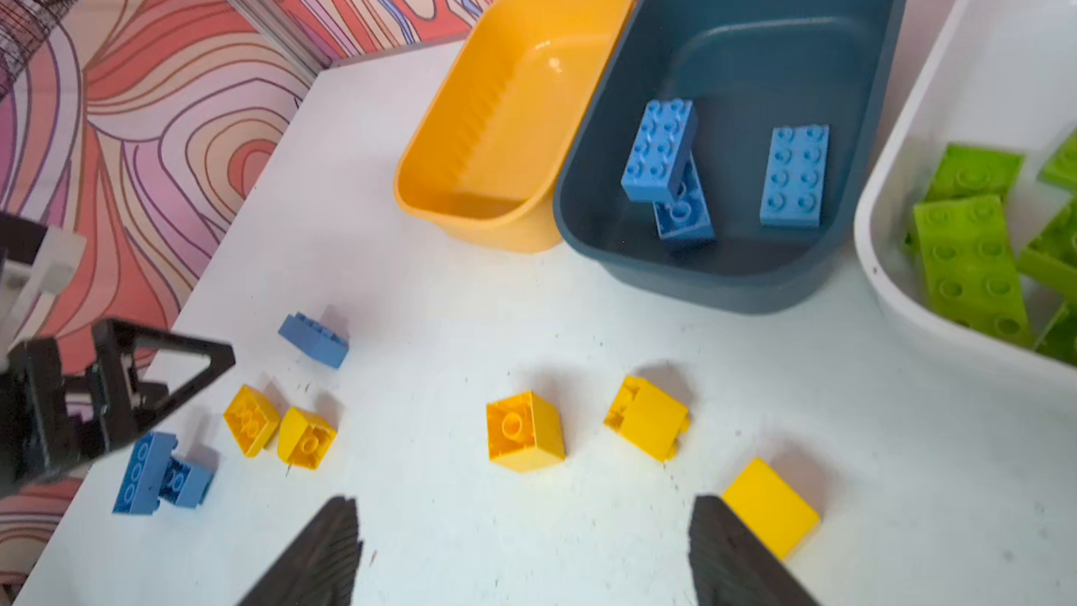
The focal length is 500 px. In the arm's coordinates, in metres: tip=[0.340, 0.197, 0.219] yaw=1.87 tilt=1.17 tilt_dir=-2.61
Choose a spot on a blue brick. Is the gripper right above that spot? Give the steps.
Blue brick: pixel (794, 176)
Going straight down, the gripper lands at: (718, 591)
Error right in the picture ~ 0.097 m
Error up in the picture ~ 0.195 m
Picture right, in the arm's axes = (cos(yaw), sin(yaw)) = (cos(1.87), sin(1.87)) = (-0.295, 0.956)
Picture up, in the arm's axes = (-sin(yaw), cos(yaw)) = (-0.956, -0.295)
Move = error right * picture right + error up * picture up = 0.097 * (-0.295, 0.956) + 0.195 * (-0.956, -0.295) = (-0.215, 0.035) m
New position = tip + move = (0.340, 0.197) + (-0.215, 0.035) = (0.125, 0.232) m
Length of the move = sqrt((-0.215)**2 + 0.035**2) = 0.218 m
Lined up (within 0.02 m)? 0.218 >= 0.02, so no
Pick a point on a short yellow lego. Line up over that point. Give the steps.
Short yellow lego: pixel (770, 508)
Going straight down, the gripper lands at: (718, 591)
Error right in the picture ~ 0.035 m
Error up in the picture ~ 0.026 m
Picture right, in the arm's axes = (cos(yaw), sin(yaw)) = (cos(1.87), sin(1.87)) = (-0.295, 0.956)
Picture up, in the arm's axes = (-sin(yaw), cos(yaw)) = (-0.956, -0.295)
Move = error right * picture right + error up * picture up = 0.035 * (-0.295, 0.956) + 0.026 * (-0.956, -0.295) = (-0.035, 0.026) m
New position = tip + move = (0.340, 0.197) + (-0.035, 0.026) = (0.305, 0.223) m
Length of the move = sqrt((-0.035)**2 + 0.026**2) = 0.044 m
Lined up before the move (within 0.02 m)? 0.044 >= 0.02, so no
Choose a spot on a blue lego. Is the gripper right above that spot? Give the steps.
Blue lego: pixel (319, 343)
Going straight down, the gripper lands at: (718, 591)
Error right in the picture ~ -0.282 m
Error up in the picture ~ 0.175 m
Picture right, in the arm's axes = (cos(yaw), sin(yaw)) = (cos(1.87), sin(1.87)) = (-0.295, 0.956)
Picture up, in the arm's axes = (-sin(yaw), cos(yaw)) = (-0.956, -0.295)
Move = error right * picture right + error up * picture up = -0.282 * (-0.295, 0.956) + 0.175 * (-0.956, -0.295) = (-0.084, -0.321) m
New position = tip + move = (0.340, 0.197) + (-0.084, -0.321) = (0.256, -0.124) m
Length of the move = sqrt((-0.084)**2 + (-0.321)**2) = 0.332 m
Lined up (within 0.02 m)? 0.332 >= 0.02, so no
